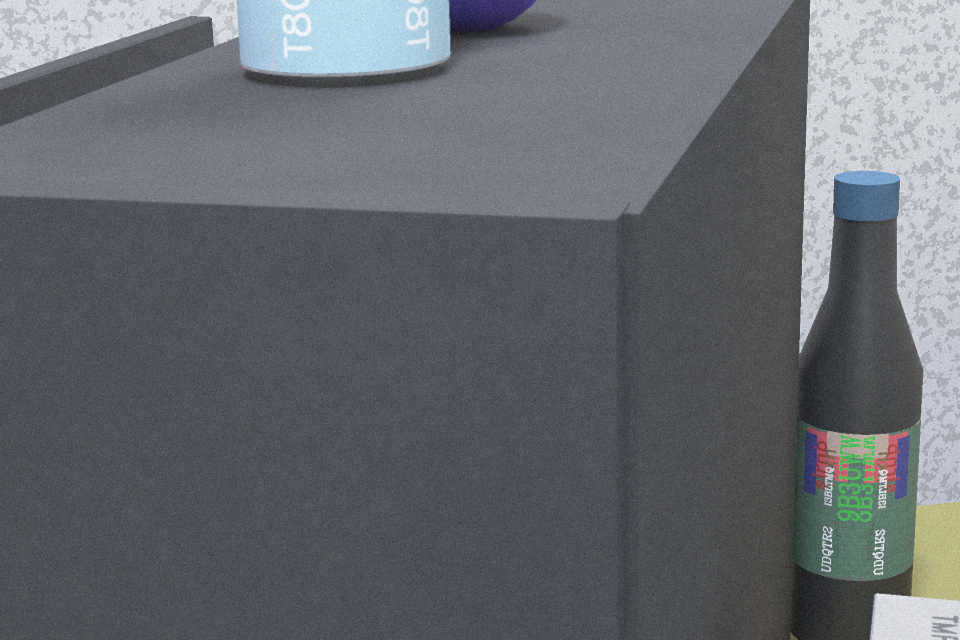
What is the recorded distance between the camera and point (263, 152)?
1.433 feet

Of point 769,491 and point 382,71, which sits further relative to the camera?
point 769,491

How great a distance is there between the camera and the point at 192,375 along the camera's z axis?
1.301 feet

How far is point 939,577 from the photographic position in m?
0.929

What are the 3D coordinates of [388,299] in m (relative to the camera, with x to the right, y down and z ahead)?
(-0.020, -0.004, 0.378)

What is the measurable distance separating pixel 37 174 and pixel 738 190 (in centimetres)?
22.3

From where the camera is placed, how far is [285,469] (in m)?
0.398

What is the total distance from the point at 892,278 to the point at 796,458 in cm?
10.0

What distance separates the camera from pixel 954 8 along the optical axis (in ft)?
3.852

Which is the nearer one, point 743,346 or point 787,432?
point 743,346

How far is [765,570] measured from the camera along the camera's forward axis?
0.708m

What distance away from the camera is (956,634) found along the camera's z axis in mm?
553

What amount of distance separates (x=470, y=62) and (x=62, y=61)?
0.720 feet

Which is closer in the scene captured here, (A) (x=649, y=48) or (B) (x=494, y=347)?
(B) (x=494, y=347)

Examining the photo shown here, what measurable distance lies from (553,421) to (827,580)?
50.1 centimetres

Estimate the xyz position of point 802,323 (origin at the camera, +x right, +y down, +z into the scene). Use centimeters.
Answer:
(22.6, 0.2, 122.2)

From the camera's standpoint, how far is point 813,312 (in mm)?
1221

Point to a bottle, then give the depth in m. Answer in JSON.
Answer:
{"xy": [856, 425], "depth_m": 0.815}
